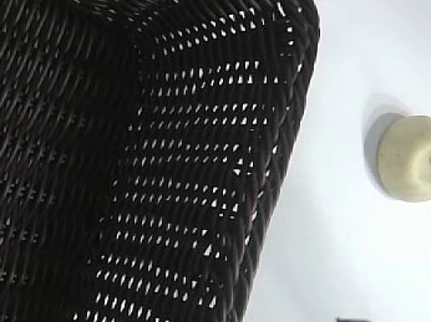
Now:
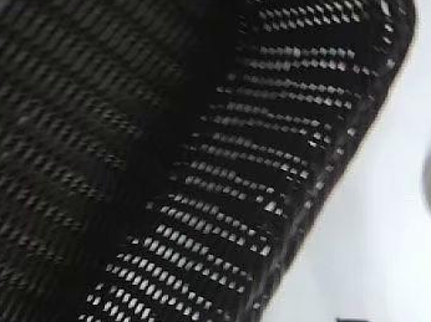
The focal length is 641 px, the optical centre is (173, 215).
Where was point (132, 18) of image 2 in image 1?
[12, 77]
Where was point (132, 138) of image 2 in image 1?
[45, 206]
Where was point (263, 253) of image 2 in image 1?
[211, 305]
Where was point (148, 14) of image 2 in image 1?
[30, 68]
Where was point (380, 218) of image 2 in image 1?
[332, 213]
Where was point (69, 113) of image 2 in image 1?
out of view
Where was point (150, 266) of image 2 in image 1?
out of view
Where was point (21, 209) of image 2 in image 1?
out of view
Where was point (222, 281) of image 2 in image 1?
out of view
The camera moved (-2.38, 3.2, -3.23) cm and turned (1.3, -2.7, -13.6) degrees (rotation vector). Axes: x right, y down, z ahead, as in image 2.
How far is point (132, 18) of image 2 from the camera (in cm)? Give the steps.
In image 1: (12, 77)
Lens distortion: small
With the camera's turn undone = (12, 77) rotated by (-1.3, 2.7, 13.6) degrees = (79, 63)
Disparity in x = 79 - 132 = -53 px
Pixels from centre = 79 - 173 = -94 px
Depth = (focal length * move right - pixels from centre * move ahead) / disparity = (641 * (-2.38) - (-94) * (-3.23)) / (-53) = (-1525.58 - 303.62) / (-53) = -1829.2 / (-53) = 34.5 cm
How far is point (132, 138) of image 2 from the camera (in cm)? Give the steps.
In image 1: (45, 206)
Lens distortion: small
With the camera's turn undone = (45, 206) rotated by (-1.3, 2.7, 13.6) degrees = (80, 194)
Disparity in y = 194 - 138 = 56 px
Pixels from centre = 194 - 215 = -21 px
Depth = (focal length * move down - pixels from centre * move ahead) / disparity = (641 * 3.2 - (-21) * (-3.23)) / 56 = (2051.2 - 67.83) / 56 = 1983.37 / 56 = 35.4 cm
